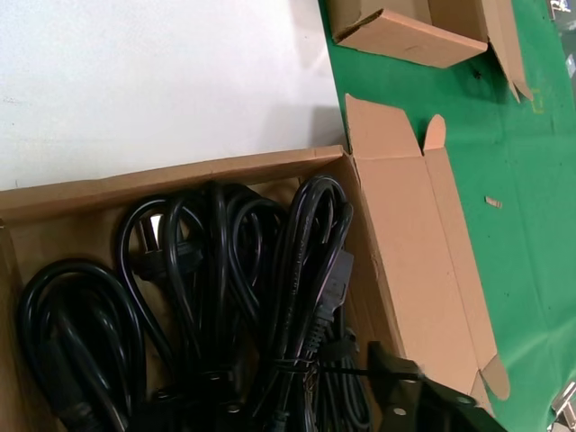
(1) Is the surface at (315, 305) farther from the camera than the surface at (456, 58)? Yes or no?
Solution: no
(2) Is the surface at (443, 353) farther from the camera than the surface at (47, 276)? Yes or no?
Solution: yes
(3) Is the surface at (360, 282) farther from the camera than the surface at (531, 307)? Yes or no?
Solution: no
